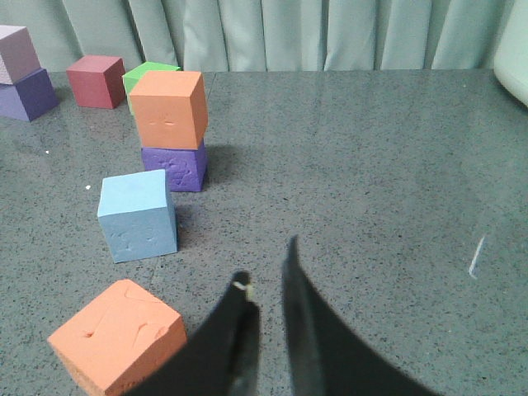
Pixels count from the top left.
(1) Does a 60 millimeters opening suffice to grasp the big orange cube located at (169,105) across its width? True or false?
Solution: false
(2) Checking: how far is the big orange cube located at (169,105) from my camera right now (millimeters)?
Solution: 399
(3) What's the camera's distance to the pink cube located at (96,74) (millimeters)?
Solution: 596
